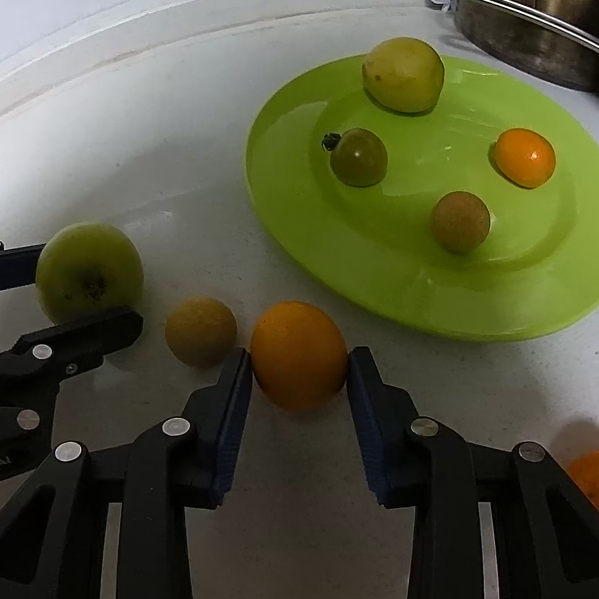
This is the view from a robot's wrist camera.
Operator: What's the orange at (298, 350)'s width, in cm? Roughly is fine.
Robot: 3 cm
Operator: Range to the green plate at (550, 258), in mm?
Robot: 144 mm
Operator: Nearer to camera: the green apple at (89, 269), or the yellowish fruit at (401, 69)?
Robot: the green apple
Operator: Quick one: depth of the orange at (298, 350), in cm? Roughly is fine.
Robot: 11 cm
